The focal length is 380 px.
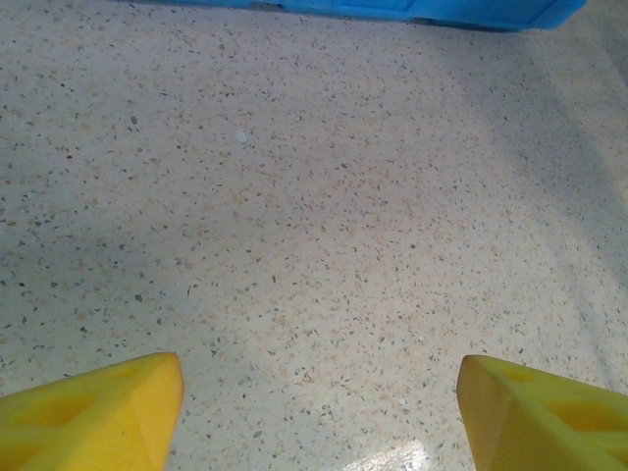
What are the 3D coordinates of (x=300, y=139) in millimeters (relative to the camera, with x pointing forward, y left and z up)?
(262, 9, 65)

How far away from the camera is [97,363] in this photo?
18.0 cm

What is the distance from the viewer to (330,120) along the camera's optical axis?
277 millimetres

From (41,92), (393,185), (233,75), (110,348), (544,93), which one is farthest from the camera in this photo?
(544,93)

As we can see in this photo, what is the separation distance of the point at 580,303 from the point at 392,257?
7.05 inches

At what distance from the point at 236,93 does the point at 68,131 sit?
0.339ft

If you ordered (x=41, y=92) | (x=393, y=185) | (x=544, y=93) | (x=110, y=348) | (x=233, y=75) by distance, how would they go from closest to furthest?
(x=110, y=348), (x=41, y=92), (x=233, y=75), (x=393, y=185), (x=544, y=93)

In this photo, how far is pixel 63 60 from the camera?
219 millimetres

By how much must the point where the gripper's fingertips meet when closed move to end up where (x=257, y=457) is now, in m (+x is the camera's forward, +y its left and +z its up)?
(0.098, 0.030, -0.078)

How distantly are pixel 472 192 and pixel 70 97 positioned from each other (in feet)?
0.935

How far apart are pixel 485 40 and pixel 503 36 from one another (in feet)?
0.107

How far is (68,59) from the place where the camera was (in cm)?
22.0

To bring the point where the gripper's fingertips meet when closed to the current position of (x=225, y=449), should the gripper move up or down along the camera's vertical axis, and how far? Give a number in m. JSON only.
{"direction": "down", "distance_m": 0.072}

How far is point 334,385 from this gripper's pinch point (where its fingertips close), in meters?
0.135

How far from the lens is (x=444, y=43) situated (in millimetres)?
356

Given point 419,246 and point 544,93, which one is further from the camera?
point 544,93

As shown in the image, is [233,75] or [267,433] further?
[233,75]

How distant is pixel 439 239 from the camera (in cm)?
27.9

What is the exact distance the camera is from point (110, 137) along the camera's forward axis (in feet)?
0.706

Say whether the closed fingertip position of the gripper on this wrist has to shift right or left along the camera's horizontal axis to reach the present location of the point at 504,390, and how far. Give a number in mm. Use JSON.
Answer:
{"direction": "right", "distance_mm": 35}

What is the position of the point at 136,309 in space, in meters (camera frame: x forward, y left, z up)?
(0.193, 0.090, -0.038)

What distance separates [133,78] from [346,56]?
161 millimetres

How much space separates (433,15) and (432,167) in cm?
13.5

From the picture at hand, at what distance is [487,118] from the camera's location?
344 millimetres

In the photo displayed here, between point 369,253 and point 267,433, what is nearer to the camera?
point 267,433

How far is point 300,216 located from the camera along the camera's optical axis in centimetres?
24.4

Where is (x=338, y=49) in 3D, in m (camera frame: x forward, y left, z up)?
(0.303, -0.019, 0.148)
